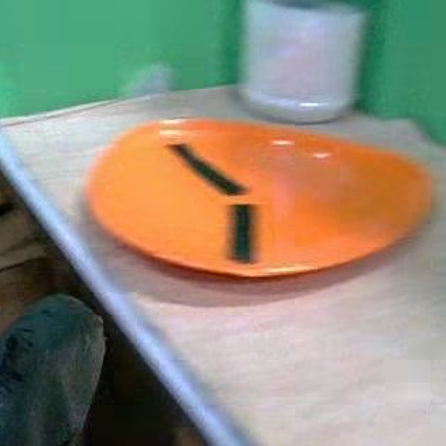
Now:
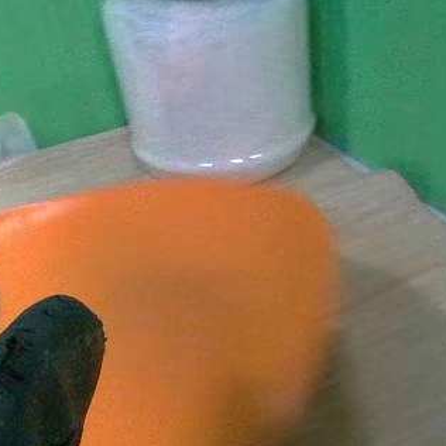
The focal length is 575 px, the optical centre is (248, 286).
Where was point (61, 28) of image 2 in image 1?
[200, 17]
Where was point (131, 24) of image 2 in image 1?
[263, 16]
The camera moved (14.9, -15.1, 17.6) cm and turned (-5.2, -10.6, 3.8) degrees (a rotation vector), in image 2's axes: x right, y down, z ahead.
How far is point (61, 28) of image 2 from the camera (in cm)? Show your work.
In image 1: (200, 17)
Lens distortion: small
With the camera's turn undone = (200, 17) rotated by (5.2, 10.6, -3.8) degrees = (287, -49)
Parallax in x = 287 − 61 = 226 px
Pixels from centre = 287 − 248 = 39 px
Depth = (focal length × move right − pixels from centre × move ahead) / parallax = (575 × 14.9 − 39 × 17.6) / 226 = (8567.5 − 686.4) / 226 = 7881.1 / 226 = 34.9 cm
